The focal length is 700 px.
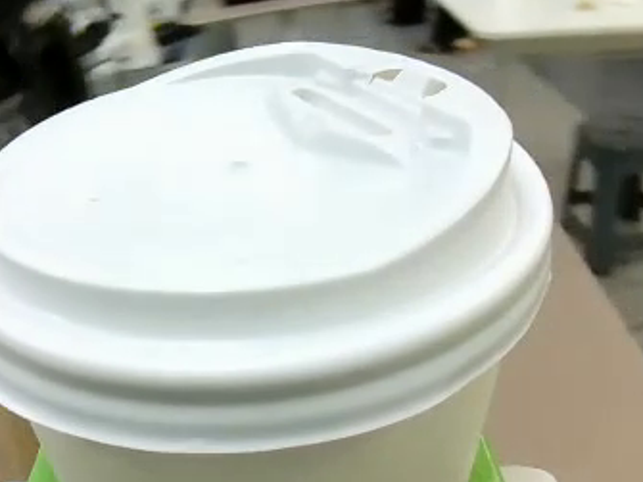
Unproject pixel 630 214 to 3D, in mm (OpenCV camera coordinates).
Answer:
(1051, -88, 2218)

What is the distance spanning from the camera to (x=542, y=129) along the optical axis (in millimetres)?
3139

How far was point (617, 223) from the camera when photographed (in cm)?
220.4

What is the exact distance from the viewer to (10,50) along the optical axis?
29.5 centimetres

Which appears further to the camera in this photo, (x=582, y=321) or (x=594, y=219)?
(x=594, y=219)

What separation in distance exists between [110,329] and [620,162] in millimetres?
2241

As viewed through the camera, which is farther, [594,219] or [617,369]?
[594,219]

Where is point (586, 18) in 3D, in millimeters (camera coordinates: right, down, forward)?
(647, -524, 1544)

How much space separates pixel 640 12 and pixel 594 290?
3.963 ft

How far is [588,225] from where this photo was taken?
2270mm

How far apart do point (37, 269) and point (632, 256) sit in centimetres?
243.1

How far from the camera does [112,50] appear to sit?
2.125 meters

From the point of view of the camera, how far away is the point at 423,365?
0.225 ft

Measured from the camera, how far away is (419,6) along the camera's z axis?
16.735ft

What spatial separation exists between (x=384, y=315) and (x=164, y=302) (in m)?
0.021

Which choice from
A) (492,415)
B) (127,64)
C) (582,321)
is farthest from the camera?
(127,64)

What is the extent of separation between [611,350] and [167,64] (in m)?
1.818

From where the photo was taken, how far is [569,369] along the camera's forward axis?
56.2 cm

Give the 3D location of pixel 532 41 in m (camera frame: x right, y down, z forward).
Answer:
(0.486, -0.444, 1.495)

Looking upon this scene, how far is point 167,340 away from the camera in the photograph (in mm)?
66

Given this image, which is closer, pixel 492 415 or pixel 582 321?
pixel 492 415

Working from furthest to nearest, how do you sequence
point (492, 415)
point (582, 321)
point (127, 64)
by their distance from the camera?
point (127, 64) > point (582, 321) > point (492, 415)

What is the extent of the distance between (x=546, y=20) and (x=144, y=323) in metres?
1.667
